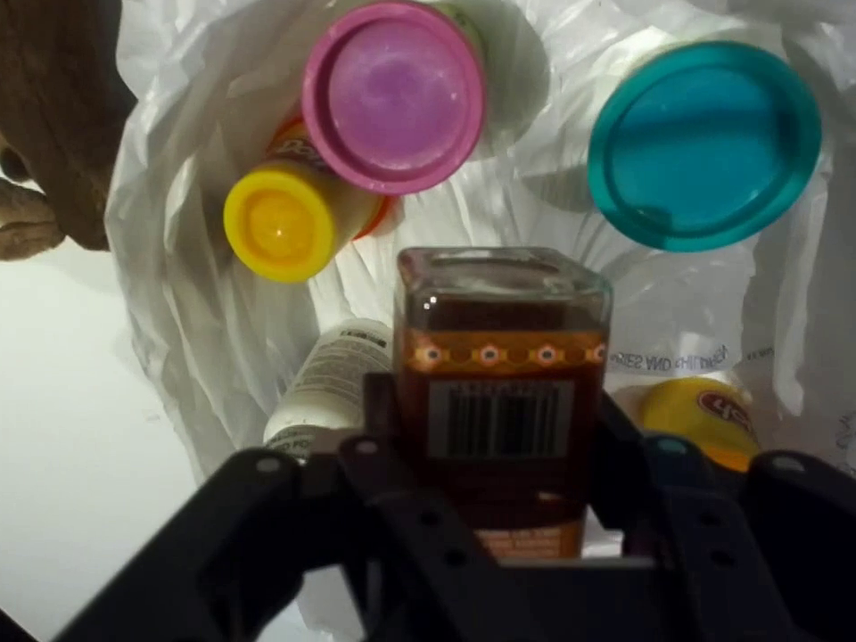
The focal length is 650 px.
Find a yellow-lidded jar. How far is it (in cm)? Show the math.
Position in the image: (297, 212)
Edge pixels: (251, 171), (338, 250)
Size in pixels = √((338 - 251)² + (250 - 171)²) = 118 px
Physical size ≈ 3.6 cm
Distance from the camera = focal length × physical size / size in pixels = 650 × 3.6 / 118 = 19.8 cm
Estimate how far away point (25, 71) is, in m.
0.210
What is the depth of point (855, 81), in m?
0.175
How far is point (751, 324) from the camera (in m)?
0.227
